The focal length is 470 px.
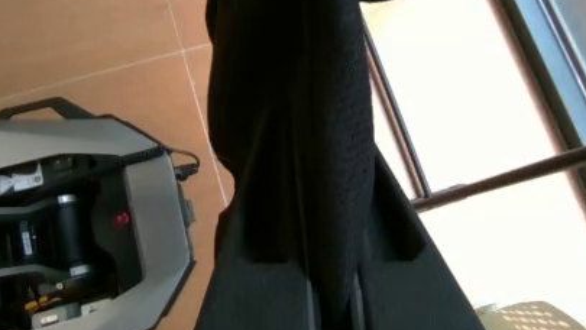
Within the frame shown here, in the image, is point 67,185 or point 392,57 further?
point 392,57

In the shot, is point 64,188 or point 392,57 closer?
point 64,188

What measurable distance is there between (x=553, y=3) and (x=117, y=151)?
1270mm

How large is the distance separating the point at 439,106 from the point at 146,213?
2.859 feet

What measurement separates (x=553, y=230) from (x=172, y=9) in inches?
49.19

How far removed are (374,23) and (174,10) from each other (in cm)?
59.6

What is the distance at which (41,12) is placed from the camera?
128.3 cm

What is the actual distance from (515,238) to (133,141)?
1044 millimetres

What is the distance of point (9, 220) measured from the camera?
87.3 cm

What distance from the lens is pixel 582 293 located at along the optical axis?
1311 mm

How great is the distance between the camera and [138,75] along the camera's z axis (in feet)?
4.199

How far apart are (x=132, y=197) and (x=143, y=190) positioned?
0.090 feet

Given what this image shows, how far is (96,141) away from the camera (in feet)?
3.249

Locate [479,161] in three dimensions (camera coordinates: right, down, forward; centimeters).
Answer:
(52.6, -1.1, 134.6)

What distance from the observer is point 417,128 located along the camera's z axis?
53.02 inches

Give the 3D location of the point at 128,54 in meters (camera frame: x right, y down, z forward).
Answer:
(-0.472, -0.314, 1.287)

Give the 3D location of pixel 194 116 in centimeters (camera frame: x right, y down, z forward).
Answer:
(-27.7, -13.4, 127.9)

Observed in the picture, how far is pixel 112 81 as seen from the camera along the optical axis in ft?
4.164

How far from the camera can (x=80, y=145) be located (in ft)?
3.232

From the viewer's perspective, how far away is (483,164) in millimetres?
1346

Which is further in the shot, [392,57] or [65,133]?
[392,57]
